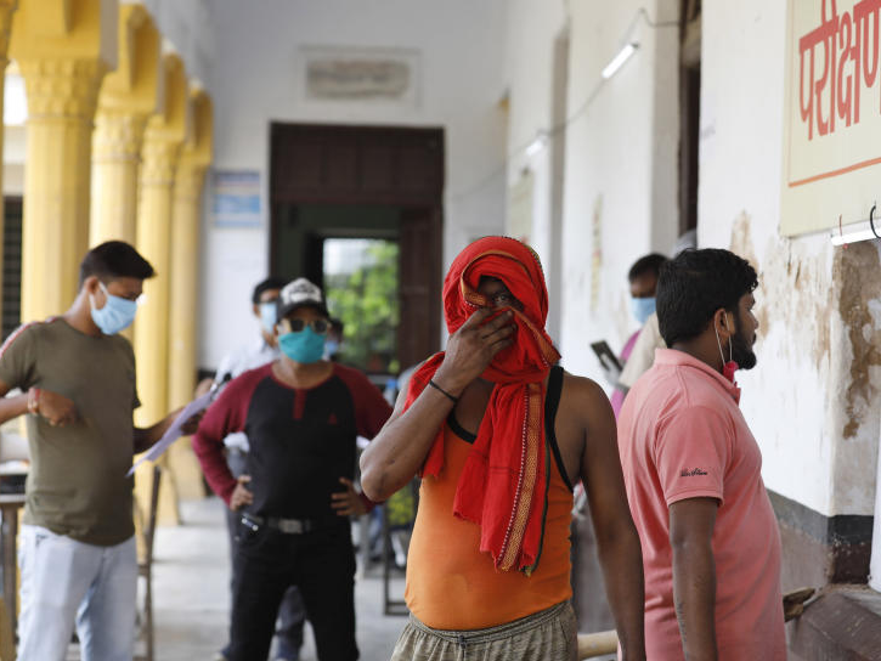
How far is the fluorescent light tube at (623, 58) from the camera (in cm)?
668.4
